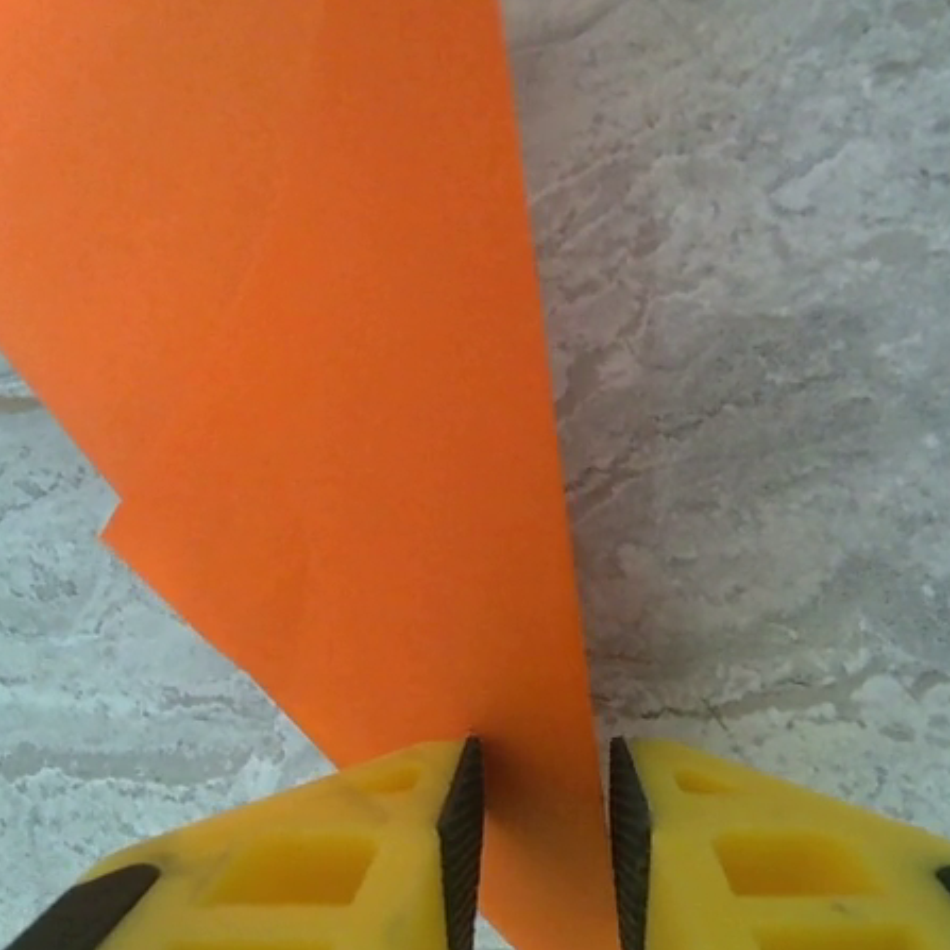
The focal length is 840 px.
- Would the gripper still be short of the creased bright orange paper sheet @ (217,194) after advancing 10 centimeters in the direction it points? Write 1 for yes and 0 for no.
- 0
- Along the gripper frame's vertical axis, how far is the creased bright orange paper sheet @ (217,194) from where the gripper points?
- It's 5.7 centimeters up in the gripper's frame.
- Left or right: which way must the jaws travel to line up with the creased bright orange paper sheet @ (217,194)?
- Hmm, left.
